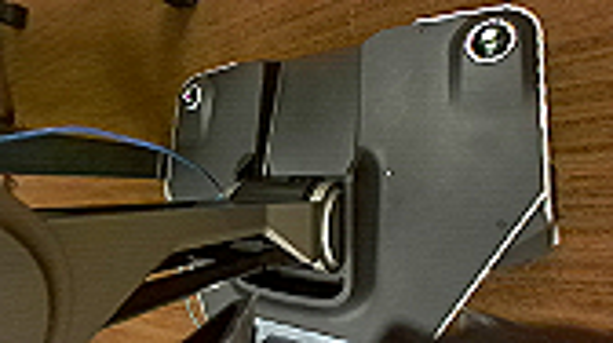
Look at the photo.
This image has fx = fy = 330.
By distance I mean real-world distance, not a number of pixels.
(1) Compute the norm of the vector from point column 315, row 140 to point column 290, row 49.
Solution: ~37.9 centimetres
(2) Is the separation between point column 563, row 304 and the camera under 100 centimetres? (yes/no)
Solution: yes
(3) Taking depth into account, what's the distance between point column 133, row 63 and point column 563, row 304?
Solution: ~133.2 centimetres
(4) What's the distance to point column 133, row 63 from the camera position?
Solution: ~113.7 centimetres
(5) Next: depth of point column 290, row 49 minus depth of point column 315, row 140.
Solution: ~27.3 centimetres
